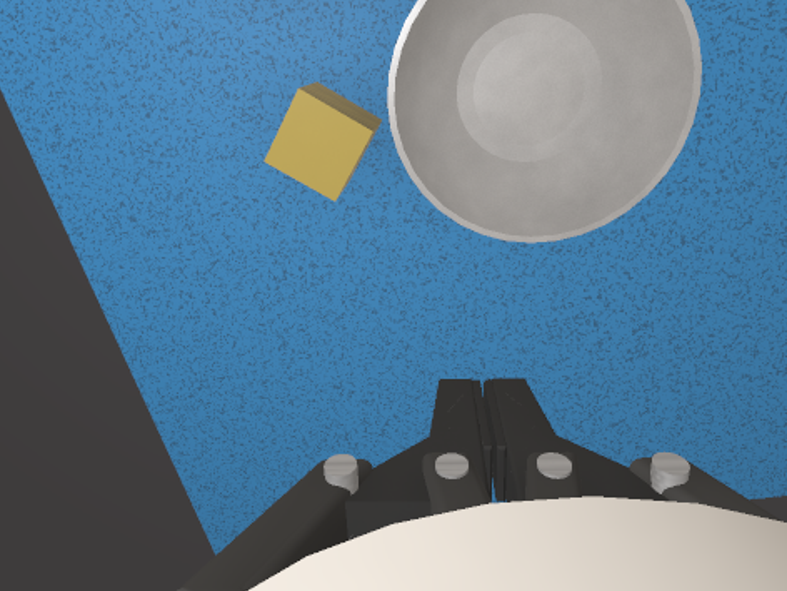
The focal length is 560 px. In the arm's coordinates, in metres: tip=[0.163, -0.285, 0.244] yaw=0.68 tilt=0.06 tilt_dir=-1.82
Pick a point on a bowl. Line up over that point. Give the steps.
Bowl: pixel (544, 82)
Where the gripper would land: (462, 173)
Offset right in the image ≈ 0.039 m
Offset up in the image ≈ 0.040 m
Image right, in the arm's axes = (cos(yaw), sin(yaw)) = (cos(0.68), sin(0.68)) = (0.778, 0.629)
Image up, in the arm's axes = (-sin(yaw), cos(yaw)) = (-0.629, 0.778)
Move = offset right * image right + offset up * image up = 0.039 * (0.778, 0.629) + 0.040 * (-0.629, 0.778) = (0.005, 0.056) m
New position = tip + move = (0.163, -0.285) + (0.005, 0.056) = (0.168, -0.229) m
Length of the move = sqrt(0.005^2 + 0.056^2) = 0.056 m
Lined up before the move (within 0.02 m)? 0.056 >= 0.02, so no
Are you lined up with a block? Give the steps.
Block: pixel (322, 139)
Where the gripper would land: (462, 173)
Offset right in the image ≈ -0.064 m
Offset up in the image ≈ 0.022 m
Image right, in the arm's axes = (cos(yaw), sin(yaw)) = (cos(0.68), sin(0.68)) = (0.778, 0.629)
Image up, in the arm's axes = (-sin(yaw), cos(yaw)) = (-0.629, 0.778)
Move = offset right * image right + offset up * image up = -0.064 * (0.778, 0.629) + 0.022 * (-0.629, 0.778) = (-0.064, -0.023) m
New position = tip + move = (0.163, -0.285) + (-0.064, -0.023) = (0.099, -0.308) m
Length of the move = sqrt((-0.064)^2 + (-0.023)^2) = 0.068 m
Lined up (within 0.02 m)? 0.068 >= 0.02, so no
